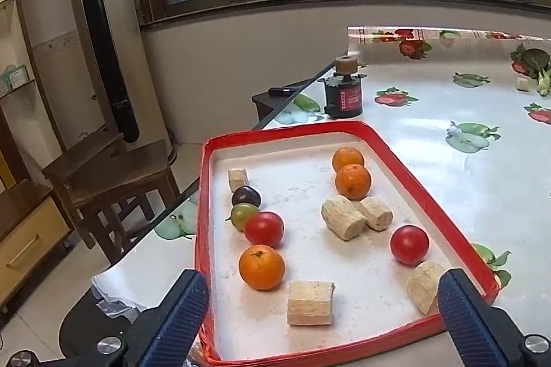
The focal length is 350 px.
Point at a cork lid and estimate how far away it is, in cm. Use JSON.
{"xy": [347, 64], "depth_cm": 49.5}
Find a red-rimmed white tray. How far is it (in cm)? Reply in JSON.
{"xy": [248, 340], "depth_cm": 21.9}
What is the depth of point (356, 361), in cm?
20.7
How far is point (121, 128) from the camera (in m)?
1.766
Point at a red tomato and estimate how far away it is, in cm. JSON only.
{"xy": [410, 244], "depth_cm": 26.2}
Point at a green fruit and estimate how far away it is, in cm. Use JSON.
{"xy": [244, 210], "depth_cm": 30.5}
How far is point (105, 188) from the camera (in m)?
0.987
